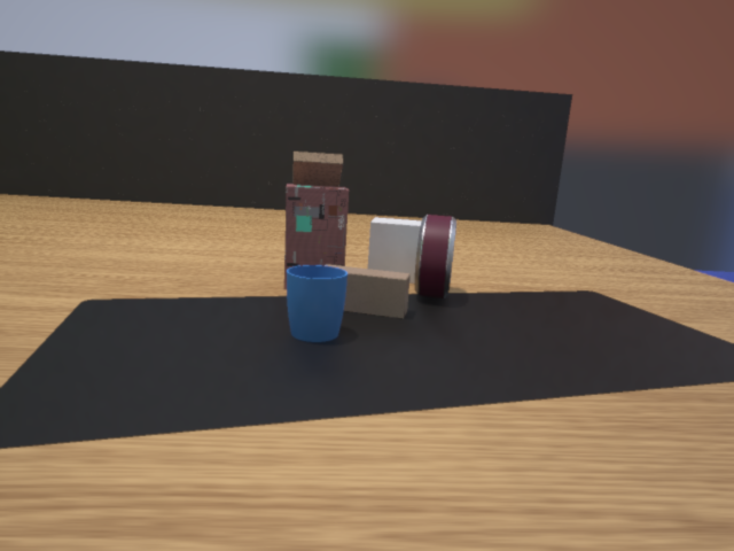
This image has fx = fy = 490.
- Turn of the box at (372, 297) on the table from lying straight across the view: 13°
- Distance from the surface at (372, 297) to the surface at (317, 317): 9 centimeters
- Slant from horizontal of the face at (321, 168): 46°
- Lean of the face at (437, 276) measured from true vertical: 16°
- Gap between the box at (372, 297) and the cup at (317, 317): 4 centimeters
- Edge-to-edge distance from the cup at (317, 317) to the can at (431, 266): 11 centimeters
